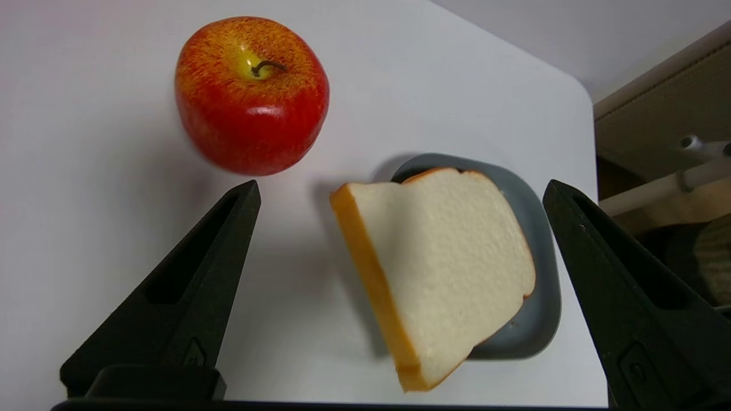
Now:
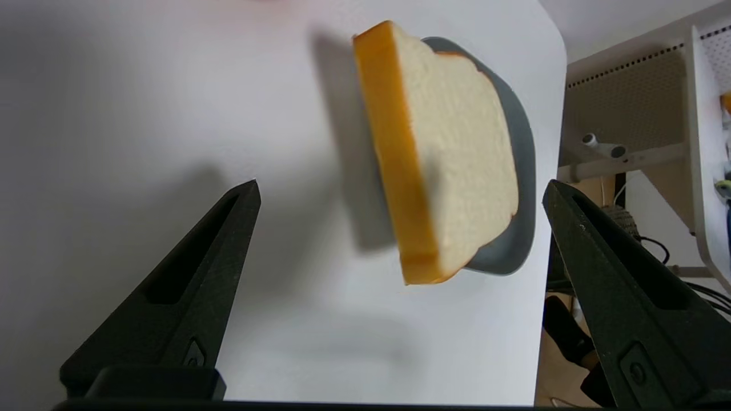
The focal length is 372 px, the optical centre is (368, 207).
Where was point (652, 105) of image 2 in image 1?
out of view
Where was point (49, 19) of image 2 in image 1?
[134, 246]
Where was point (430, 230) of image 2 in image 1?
[410, 345]
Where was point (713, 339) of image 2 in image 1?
on the gripper
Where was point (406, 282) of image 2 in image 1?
[404, 389]
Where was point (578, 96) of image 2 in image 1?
[667, 95]
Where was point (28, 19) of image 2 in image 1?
[122, 251]
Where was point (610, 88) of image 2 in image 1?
[705, 77]
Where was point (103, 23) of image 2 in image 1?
[163, 236]
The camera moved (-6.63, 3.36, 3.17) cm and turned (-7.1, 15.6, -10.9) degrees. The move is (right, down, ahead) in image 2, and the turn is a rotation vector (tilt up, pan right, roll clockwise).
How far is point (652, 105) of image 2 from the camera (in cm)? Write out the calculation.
Match in image 1: out of view, so can't triangulate
Depth ≈ 108.5 cm
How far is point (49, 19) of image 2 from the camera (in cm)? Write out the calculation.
Match in image 1: (134, 246)
Lens distortion: small
Without the rotation = (134, 246) rotated by (7.1, -15.6, 10.9) degrees = (-42, 136)
Disparity in y = 136 − 19 = 117 px
Pixels from centre = 136 − 207 = -71 px
Depth = (focal length × move down − pixels from centre × move ahead) / disparity = (372 × 3.36 − (-71) × 3.17) / 117 = (1249.92 − (-225.07)) / 117 = 1474.99 / 117 = 12.6 cm
